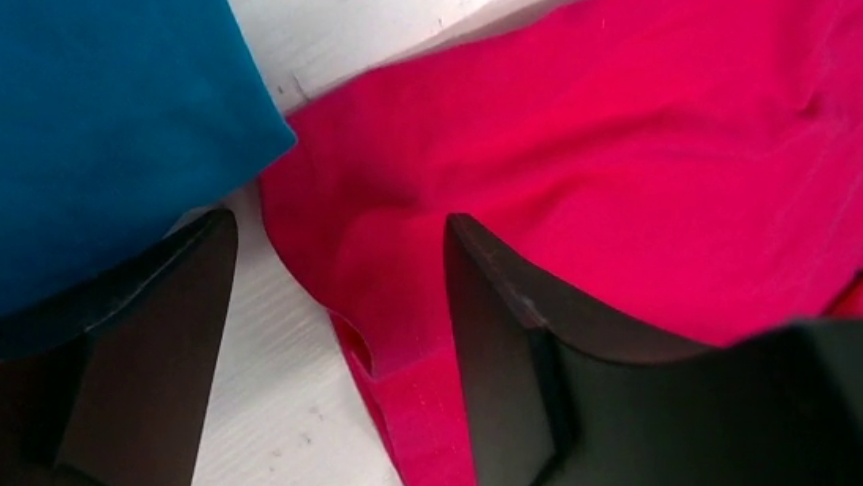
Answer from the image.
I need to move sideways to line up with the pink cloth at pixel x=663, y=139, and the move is 10.7 centimeters to the right.
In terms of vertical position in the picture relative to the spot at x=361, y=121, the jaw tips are further down.
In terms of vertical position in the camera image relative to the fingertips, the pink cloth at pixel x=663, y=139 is further up.
